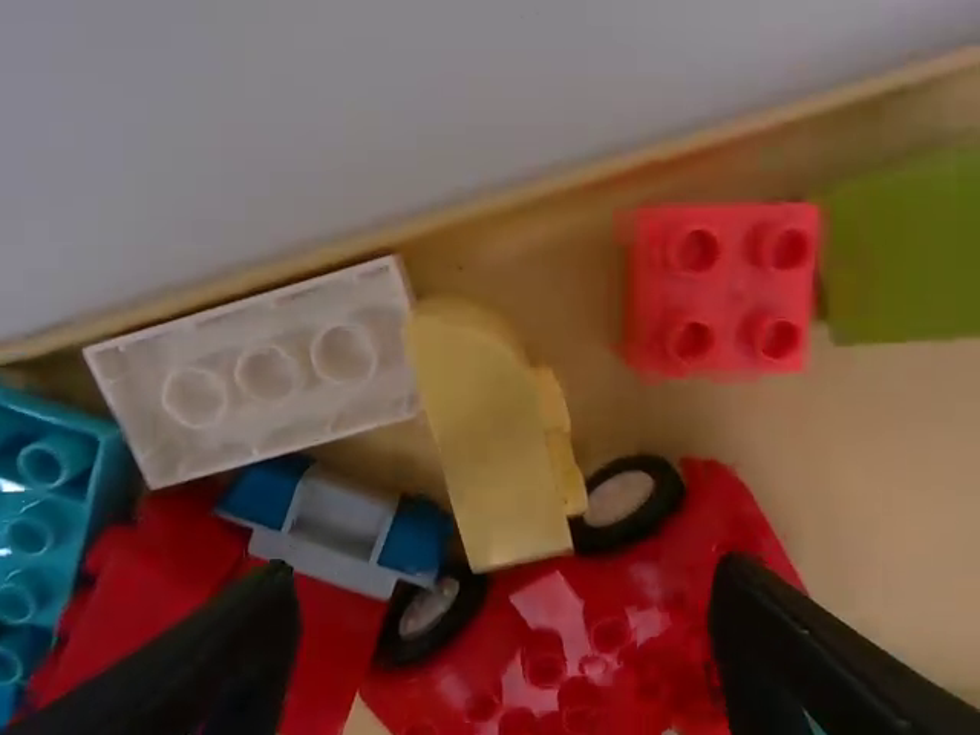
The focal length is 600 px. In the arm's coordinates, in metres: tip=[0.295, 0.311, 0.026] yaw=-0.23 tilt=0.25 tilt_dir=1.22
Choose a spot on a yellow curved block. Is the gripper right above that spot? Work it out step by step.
Yellow curved block: at (486, 437)
Where the gripper would land: (502, 536)
Offset right in the picture ≈ -0.003 m
Offset up in the picture ≈ 0.020 m
Picture right, in the arm's axes = (cos(yaw), sin(yaw)) = (cos(-0.23), sin(-0.23)) = (0.974, -0.228)
Picture up, in the arm's axes = (-sin(yaw), cos(yaw)) = (0.228, 0.974)
Move = offset right × picture right + offset up × picture up = -0.003 × (0.974, -0.228) + 0.020 × (0.228, 0.974) = (0.002, 0.020) m
New position = tip + move = (0.295, 0.311) + (0.002, 0.020) = (0.297, 0.331) m
Distance to move = √(0.002² + 0.020²) = 0.02010 m
Lined up (within 0.02 m)? 0.02010 ≥ 0.02, so no
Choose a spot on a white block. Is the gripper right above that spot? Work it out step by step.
White block: at (259, 369)
Where the gripper would land: (502, 536)
Offset right in the picture ≈ -0.050 m
Offset up in the picture ≈ 0.028 m
Picture right, in the arm's axes = (cos(yaw), sin(yaw)) = (cos(-0.23), sin(-0.23)) = (0.974, -0.228)
Picture up, in the arm's axes = (-sin(yaw), cos(yaw)) = (0.228, 0.974)
Move = offset right × picture right + offset up × picture up = -0.050 × (0.974, -0.228) + 0.028 × (0.228, 0.974) = (-0.042, 0.039) m
New position = tip + move = (0.295, 0.311) + (-0.042, 0.039) = (0.253, 0.350) m
Distance to move = √((-0.042)² + 0.039²) = 0.057 m
Lined up (within 0.02 m)? 0.057 ≥ 0.02, so no
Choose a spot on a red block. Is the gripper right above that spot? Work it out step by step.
Red block: at (723, 288)
Where the gripper would land: (502, 536)
Offset right in the picture ≈ 0.043 m
Offset up in the picture ≈ 0.045 m
Picture right, in the arm's axes = (cos(yaw), sin(yaw)) = (cos(-0.23), sin(-0.23)) = (0.974, -0.228)
Picture up, in the arm's axes = (-sin(yaw), cos(yaw)) = (0.228, 0.974)
Move = offset right × picture right + offset up × picture up = 0.043 × (0.974, -0.228) + 0.045 × (0.228, 0.974) = (0.052, 0.034) m
New position = tip + move = (0.295, 0.311) + (0.052, 0.034) = (0.347, 0.345) m
Distance to move = √(0.052² + 0.034²) = 0.062 m
Lined up (within 0.02 m)? 0.062 ≥ 0.02, so no
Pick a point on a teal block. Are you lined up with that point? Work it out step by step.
Teal block: at (48, 521)
Where the gripper would land: (502, 536)
Offset right in the picture ≈ -0.092 m
Offset up in the picture ≈ -0.001 m
Picture right, in the arm's axes = (cos(yaw), sin(yaw)) = (cos(-0.23), sin(-0.23)) = (0.974, -0.228)
Picture up, in the arm's axes = (-sin(yaw), cos(yaw)) = (0.228, 0.974)
Move = offset right × picture right + offset up × picture up = -0.092 × (0.974, -0.228) + (-0.001) × (0.228, 0.974) = (-0.090, 0.020) m
New position = tip + move = (0.295, 0.311) + (-0.090, 0.020) = (0.205, 0.331) m
Distance to move = √((-0.090)² + 0.020²) = 0.092 m
Lined up (within 0.02 m)? 0.092 ≥ 0.02, so no
